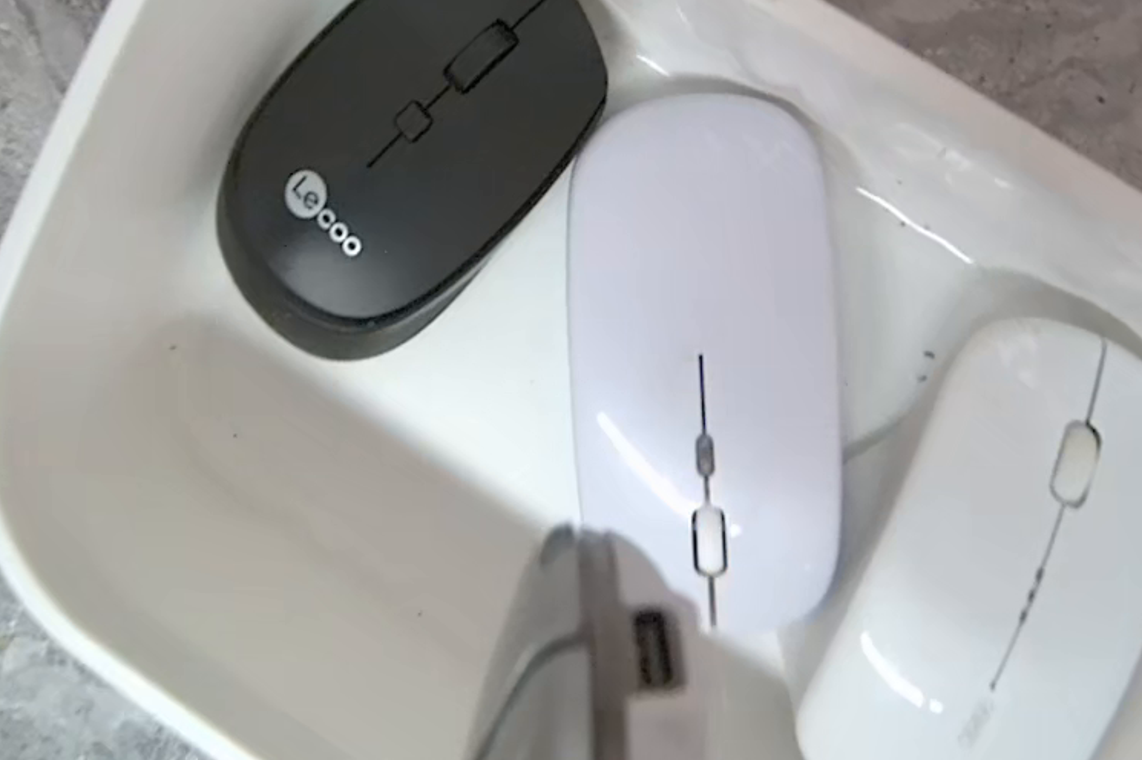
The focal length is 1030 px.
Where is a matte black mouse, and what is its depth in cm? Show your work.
Location: (428, 114)
Opposite edges: (303, 51), (508, 230)
Size in the image = sqrt((508 - 303)^2 + (230 - 51)^2) = 272 px
Physical size: about 5.7 cm
Distance from the camera = focal length * physical size / size in the image = 1030 * 5.7 / 272 = 21.6 cm
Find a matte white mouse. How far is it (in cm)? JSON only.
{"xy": [1000, 606], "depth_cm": 20.7}
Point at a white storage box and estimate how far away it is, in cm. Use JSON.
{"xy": [264, 521], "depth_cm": 24.7}
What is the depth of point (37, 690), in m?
0.27
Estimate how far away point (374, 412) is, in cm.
25.4
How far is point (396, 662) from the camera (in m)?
0.23
